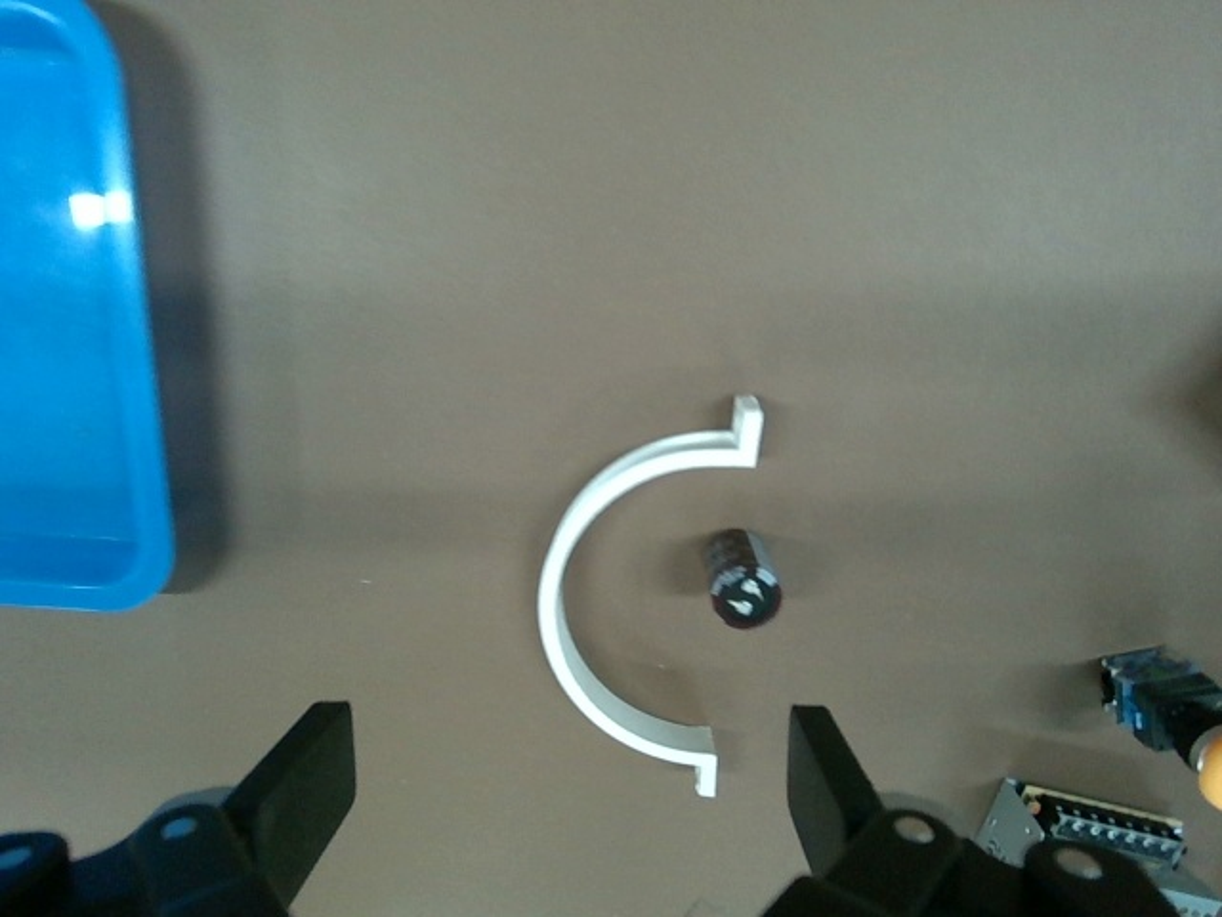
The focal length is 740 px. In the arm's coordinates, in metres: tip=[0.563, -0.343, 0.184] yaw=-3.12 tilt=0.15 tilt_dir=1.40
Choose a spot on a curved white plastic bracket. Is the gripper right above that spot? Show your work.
Curved white plastic bracket: pixel (552, 595)
Going straight down, the gripper lands at: (606, 502)
Offset right in the image ≈ -0.024 m
Offset up in the image ≈ -0.037 m
Image right, in the arm's axes = (cos(yaw), sin(yaw)) = (cos(-3.12), sin(-3.12)) = (-1.000, -0.022)
Image up, in the arm's axes = (-sin(yaw), cos(yaw)) = (0.022, -1.000)
Move = offset right * image right + offset up * image up = -0.024 * (-1.000, -0.022) + (-0.037) * (0.022, -1.000) = (0.023, 0.038) m
Target = tip + move = (0.563, -0.343) + (0.023, 0.038) = (0.586, -0.305) m
Distance to move = sqrt(0.023^2 + 0.038^2) = 0.044 m
Lined up (within 0.02 m)? 0.044 >= 0.02, so no
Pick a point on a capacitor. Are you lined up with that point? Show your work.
Capacitor: pixel (743, 575)
Going straight down, the gripper lands at: (606, 502)
Offset right in the image ≈ 0.059 m
Offset up in the image ≈ -0.019 m
Image right, in the arm's axes = (cos(yaw), sin(yaw)) = (cos(-3.12), sin(-3.12)) = (-1.000, -0.022)
Image up, in the arm's axes = (-sin(yaw), cos(yaw)) = (0.022, -1.000)
Move = offset right * image right + offset up * image up = 0.059 * (-1.000, -0.022) + (-0.019) * (0.022, -1.000) = (-0.059, 0.018) m
Target = tip + move = (0.563, -0.343) + (-0.059, 0.018) = (0.504, -0.325) m
Distance to move = sqrt((-0.059)^2 + 0.018^2) = 0.062 m
Lined up (within 0.02 m)? 0.062 >= 0.02, so no
